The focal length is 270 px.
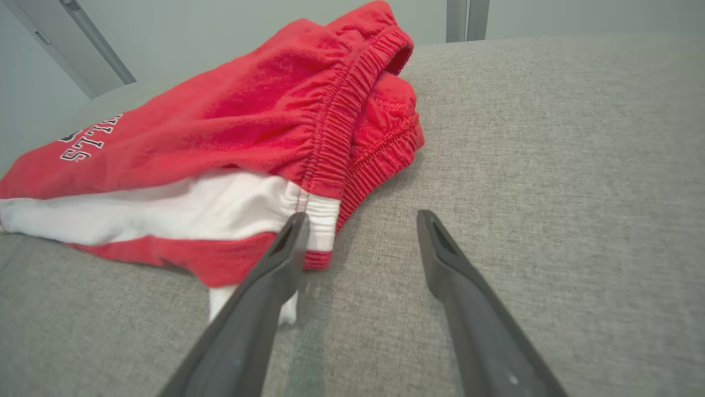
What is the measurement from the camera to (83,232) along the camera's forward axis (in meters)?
0.149

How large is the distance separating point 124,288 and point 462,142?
19.7 cm

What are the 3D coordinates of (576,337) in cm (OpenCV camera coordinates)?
(7.3, 4.6, 8.5)

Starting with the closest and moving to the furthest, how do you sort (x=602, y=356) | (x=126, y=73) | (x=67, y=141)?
(x=602, y=356), (x=67, y=141), (x=126, y=73)

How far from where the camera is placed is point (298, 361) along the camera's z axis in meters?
0.100

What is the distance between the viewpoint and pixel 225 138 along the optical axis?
118mm

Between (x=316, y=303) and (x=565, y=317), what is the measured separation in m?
0.089

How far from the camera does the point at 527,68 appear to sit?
197 mm

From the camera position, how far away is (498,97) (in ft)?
0.577

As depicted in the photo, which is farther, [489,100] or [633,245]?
[489,100]

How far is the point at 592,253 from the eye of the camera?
0.100 m

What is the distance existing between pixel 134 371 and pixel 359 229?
11.4 centimetres

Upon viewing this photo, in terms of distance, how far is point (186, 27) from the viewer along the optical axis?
67.8cm

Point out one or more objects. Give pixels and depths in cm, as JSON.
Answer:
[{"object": "elastic waistband", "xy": [336, 138], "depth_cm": 11.6}]

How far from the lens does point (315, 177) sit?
11.0 cm

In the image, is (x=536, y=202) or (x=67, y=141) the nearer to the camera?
(x=536, y=202)

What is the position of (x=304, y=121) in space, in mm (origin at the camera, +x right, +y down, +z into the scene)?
(-20, -31, 113)

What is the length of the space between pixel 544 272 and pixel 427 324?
4.8 cm
